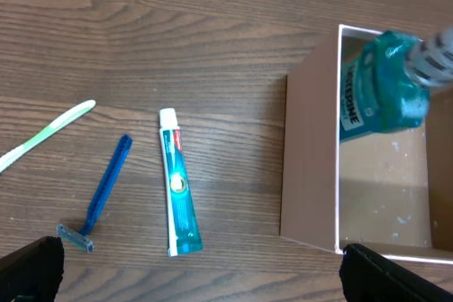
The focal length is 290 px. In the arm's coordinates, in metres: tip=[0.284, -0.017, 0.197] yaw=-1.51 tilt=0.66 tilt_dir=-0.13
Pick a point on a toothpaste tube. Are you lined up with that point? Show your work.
Toothpaste tube: at (185, 241)
Where the gripper would land if lowered vertically: (169, 222)
Error right in the picture ≈ 0.016 m
Error up in the picture ≈ -0.018 m
Picture right, in the arm's axes = (cos(yaw), sin(yaw)) = (cos(-1.51), sin(-1.51)) = (0.061, -0.998)
Picture up, in the arm's axes = (-sin(yaw), cos(yaw)) = (0.998, 0.061)
Move = error right × picture right + error up × picture up = 0.016 × (0.061, -0.998) + (-0.018) × (0.998, 0.061) = (-0.017, -0.017) m
Target = tip + move = (0.284, -0.017) + (-0.017, -0.017) = (0.267, -0.034) m
Distance to move = √((-0.017)² + (-0.017)²) = 0.024 m
Lined up (within 0.02 m)? 0.024 ≥ 0.02, so no
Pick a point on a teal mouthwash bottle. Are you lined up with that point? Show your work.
Teal mouthwash bottle: at (403, 67)
Where the gripper would land if lowered vertically: (169, 222)
Error right in the picture ≈ 0.146 m
Error up in the picture ≈ 0.108 m
Picture right, in the arm's axes = (cos(yaw), sin(yaw)) = (cos(-1.51), sin(-1.51)) = (0.061, -0.998)
Picture up, in the arm's axes = (-sin(yaw), cos(yaw)) = (0.998, 0.061)
Move = error right × picture right + error up × picture up = 0.146 × (0.061, -0.998) + 0.108 × (0.998, 0.061) = (0.117, -0.139) m
Target = tip + move = (0.284, -0.017) + (0.117, -0.139) = (0.401, -0.156) m
Distance to move = √(0.117² + (-0.139)²) = 0.182 m
Lined up (within 0.02 m)? 0.182 ≥ 0.02, so no
